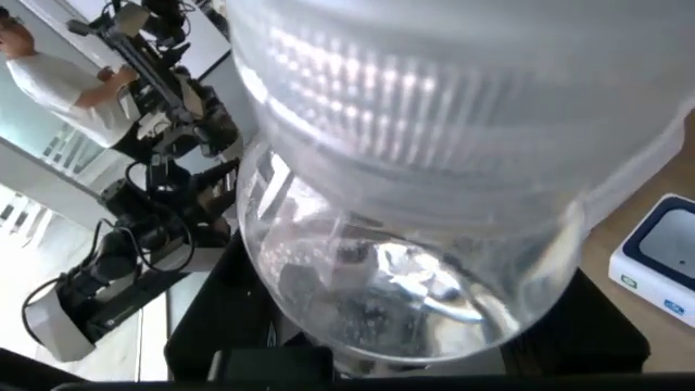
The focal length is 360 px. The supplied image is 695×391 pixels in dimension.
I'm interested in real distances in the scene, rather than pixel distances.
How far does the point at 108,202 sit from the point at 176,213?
10.0cm

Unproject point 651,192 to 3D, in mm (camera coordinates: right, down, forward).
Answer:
(423, -1, 487)

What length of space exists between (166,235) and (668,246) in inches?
27.17

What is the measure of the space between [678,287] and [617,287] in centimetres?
7.9

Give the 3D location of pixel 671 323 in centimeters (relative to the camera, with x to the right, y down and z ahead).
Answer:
(36.5, 14.6, 39.4)

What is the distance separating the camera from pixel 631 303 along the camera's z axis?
16.63 inches

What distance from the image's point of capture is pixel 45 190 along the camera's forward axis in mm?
2301

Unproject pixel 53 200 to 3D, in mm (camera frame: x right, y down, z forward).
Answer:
(-1943, 47, 2321)

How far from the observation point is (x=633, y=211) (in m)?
0.48

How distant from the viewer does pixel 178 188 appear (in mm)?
619

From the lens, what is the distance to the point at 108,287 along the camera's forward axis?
0.59 meters

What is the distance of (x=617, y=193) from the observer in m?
0.45

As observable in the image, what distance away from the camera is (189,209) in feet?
2.02

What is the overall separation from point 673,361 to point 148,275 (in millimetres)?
733

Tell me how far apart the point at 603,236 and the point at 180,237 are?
0.65 m

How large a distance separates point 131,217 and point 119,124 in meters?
2.08

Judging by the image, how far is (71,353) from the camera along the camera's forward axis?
584 millimetres

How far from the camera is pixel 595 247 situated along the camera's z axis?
48.4 centimetres
